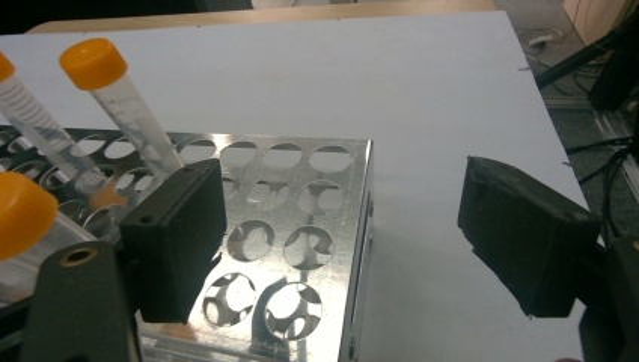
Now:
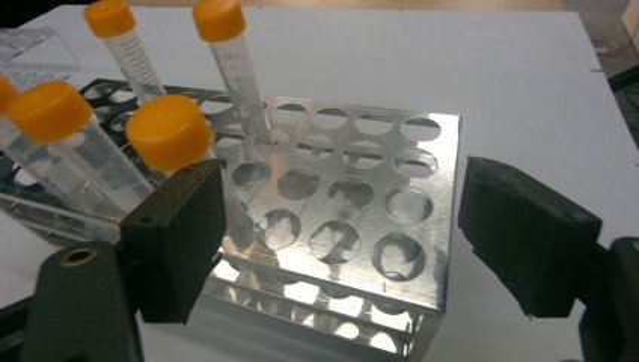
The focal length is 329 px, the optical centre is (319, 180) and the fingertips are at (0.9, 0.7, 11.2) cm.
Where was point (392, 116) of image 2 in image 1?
[301, 145]
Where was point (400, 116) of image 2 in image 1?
[309, 145]
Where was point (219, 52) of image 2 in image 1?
[102, 98]
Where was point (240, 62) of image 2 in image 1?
[134, 104]
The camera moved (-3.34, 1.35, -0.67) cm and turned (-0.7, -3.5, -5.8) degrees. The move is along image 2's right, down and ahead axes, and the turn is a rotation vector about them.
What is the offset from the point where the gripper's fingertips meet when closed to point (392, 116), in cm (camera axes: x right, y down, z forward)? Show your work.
In image 1: (301, 145)
Lens distortion: small
Without the rotation = (301, 145) rotated by (0.7, 3.5, 5.8) degrees = (325, 140)
Disparity in x = 325 - 392 = -67 px
Pixels from centre = 325 - 319 = 6 px
Depth = (focal length * move right - pixels from centre * move ahead) / disparity = (329 * (-3.34) - 6 * (-0.67)) / (-67) = (-1098.86 - (-4.02)) / (-67) = -1094.84 / (-67) = 16.3 cm
Right of the camera = (x - centre x) * depth / focal length = (392 - 319) * 16.3 / 329 = 3.6 cm
Down from the camera = (y - centre y) * depth / focal length = (116 - 180) * 16.3 / 329 = -3.2 cm
From the fingertips = (right, down, depth) - fingertips = (3.6, -3.2, 16.3) - (0.9, 0.7, 11.2) = (2.7, -3.9, 5.1) cm
Between the fingers? no
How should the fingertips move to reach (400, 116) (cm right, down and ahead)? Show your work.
In image 1: (309, 145)
Lens distortion: small
Without the rotation = (309, 145) rotated by (0.7, 3.5, 5.8) degrees = (333, 141)
Disparity in x = 333 - 400 = -67 px
Pixels from centre = 333 - 319 = 14 px
Depth = (focal length * move right - pixels from centre * move ahead) / disparity = (329 * (-3.34) - 14 * (-0.67)) / (-67) = (-1098.86 - (-9.38)) / (-67) = -1089.48 / (-67) = 16.3 cm
Right of the camera = (x - centre x) * depth / focal length = (400 - 319) * 16.3 / 329 = 4.0 cm
Down from the camera = (y - centre y) * depth / focal length = (116 - 180) * 16.3 / 329 = -3.2 cm
From the fingertips = (right, down, depth) - fingertips = (4.0, -3.2, 16.3) - (0.9, 0.7, 11.2) = (3.1, -3.9, 5.1) cm
Between the fingers? no
